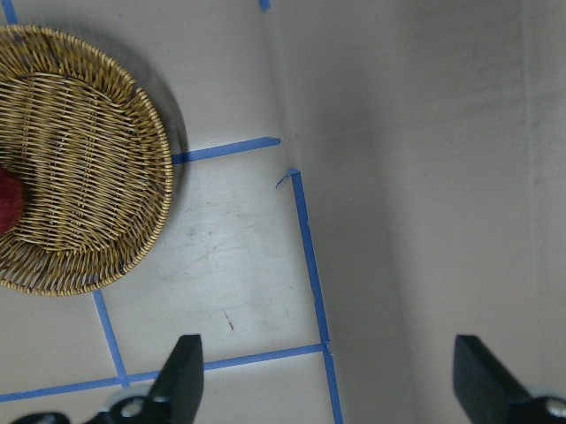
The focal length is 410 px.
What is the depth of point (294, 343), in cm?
46.6
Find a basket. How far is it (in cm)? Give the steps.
Location: (88, 159)
Endpoints: (87, 42), (87, 291)
Size in the image = 291 - 42 = 249 px
Physical size ≈ 23.4 cm
Depth = focal length * physical size / size in the image = 410 * 23.4 / 249 = 38.5 cm
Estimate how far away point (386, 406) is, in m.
0.489
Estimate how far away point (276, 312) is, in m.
0.456
